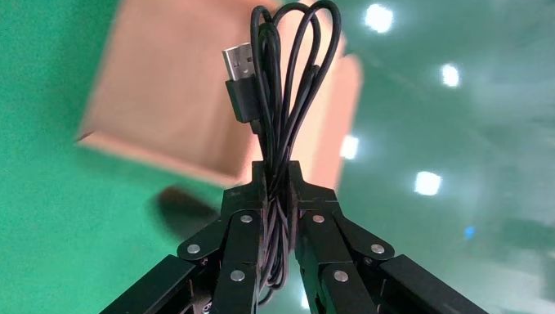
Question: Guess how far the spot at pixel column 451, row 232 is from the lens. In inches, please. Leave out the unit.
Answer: 31.2

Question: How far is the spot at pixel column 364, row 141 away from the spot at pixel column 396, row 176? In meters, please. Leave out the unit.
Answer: 0.112

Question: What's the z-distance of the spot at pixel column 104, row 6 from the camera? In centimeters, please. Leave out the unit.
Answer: 37.3

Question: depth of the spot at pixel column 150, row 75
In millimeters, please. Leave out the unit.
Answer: 400

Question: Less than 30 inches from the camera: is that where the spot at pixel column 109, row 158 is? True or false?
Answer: True

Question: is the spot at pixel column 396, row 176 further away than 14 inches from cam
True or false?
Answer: True

